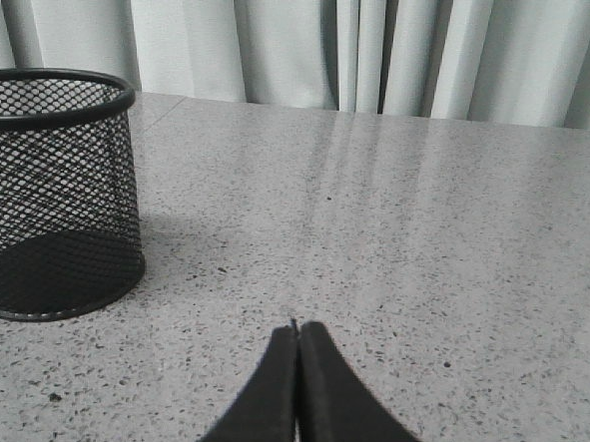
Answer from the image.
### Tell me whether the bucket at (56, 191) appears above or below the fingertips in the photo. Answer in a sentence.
The bucket at (56, 191) appears above the fingertips in the photo.

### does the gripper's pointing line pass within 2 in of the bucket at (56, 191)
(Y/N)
N

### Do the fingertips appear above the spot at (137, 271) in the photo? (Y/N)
N.

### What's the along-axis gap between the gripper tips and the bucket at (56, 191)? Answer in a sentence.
Moving straight along its axis, the tool tip reaches the level of the bucket at (56, 191) after 95 mm.

